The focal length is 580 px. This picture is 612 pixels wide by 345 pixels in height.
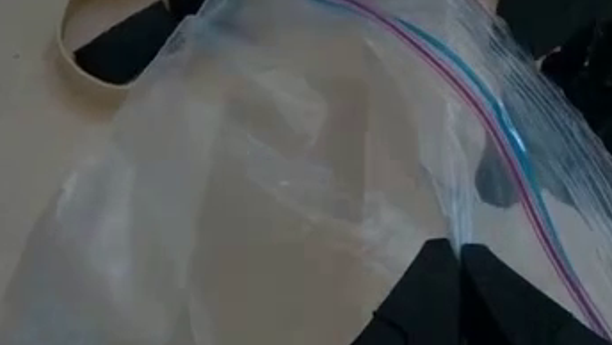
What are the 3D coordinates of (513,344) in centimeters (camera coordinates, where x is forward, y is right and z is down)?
(6.3, 2.4, 2.0)

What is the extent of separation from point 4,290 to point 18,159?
0.053 metres

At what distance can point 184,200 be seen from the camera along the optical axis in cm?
26.2

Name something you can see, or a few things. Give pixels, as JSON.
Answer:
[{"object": "clear zip bag", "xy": [353, 185]}]

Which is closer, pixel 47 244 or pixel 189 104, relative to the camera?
pixel 47 244

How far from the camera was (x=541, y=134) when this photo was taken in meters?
0.188

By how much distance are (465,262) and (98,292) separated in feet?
0.600

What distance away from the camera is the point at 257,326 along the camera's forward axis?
0.246 metres

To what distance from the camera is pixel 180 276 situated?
0.249 meters

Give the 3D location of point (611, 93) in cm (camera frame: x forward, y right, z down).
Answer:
(19.2, 10.9, -2.8)

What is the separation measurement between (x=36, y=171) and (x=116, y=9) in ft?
0.291

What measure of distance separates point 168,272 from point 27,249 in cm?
5.1

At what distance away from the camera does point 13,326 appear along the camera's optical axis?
0.223 metres

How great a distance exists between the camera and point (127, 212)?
256mm

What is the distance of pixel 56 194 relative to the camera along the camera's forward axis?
0.250 meters

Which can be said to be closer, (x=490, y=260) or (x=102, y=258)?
(x=490, y=260)

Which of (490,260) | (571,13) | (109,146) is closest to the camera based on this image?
(490,260)

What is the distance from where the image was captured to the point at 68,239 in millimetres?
243
